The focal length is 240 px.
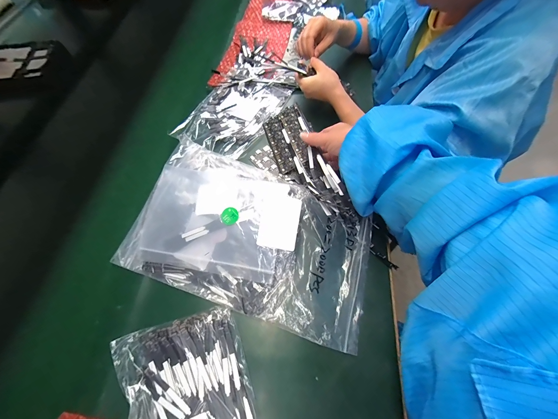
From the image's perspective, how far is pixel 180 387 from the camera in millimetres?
283

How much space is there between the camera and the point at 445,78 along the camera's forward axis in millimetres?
309

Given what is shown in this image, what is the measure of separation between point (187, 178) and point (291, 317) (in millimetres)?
253

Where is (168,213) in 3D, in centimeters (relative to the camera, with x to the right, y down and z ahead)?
(-16.4, 0.5, 35.5)

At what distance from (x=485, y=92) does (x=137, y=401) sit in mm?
541

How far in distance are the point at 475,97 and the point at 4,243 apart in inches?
30.65

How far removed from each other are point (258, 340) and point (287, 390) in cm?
6.6

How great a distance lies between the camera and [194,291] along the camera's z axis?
13.26 inches

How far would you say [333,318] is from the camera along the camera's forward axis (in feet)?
1.046

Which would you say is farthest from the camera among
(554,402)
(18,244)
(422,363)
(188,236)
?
(18,244)

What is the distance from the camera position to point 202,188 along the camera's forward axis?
1.199ft

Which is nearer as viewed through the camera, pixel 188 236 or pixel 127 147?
pixel 188 236

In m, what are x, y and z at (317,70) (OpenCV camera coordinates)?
(0.069, -0.250, 0.432)

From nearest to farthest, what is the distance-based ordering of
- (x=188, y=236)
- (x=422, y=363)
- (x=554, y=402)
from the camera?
(x=554, y=402)
(x=422, y=363)
(x=188, y=236)

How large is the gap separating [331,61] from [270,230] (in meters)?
0.515

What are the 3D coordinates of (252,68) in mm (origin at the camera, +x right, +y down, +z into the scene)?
(-61, -323, 550)

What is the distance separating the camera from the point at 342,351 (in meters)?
0.298

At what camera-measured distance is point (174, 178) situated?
1.220ft

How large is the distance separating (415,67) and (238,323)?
0.474 metres

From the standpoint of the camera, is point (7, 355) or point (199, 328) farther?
point (7, 355)

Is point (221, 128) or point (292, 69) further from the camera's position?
point (221, 128)

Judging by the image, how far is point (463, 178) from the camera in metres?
0.223

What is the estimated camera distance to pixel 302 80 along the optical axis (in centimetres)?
43.2
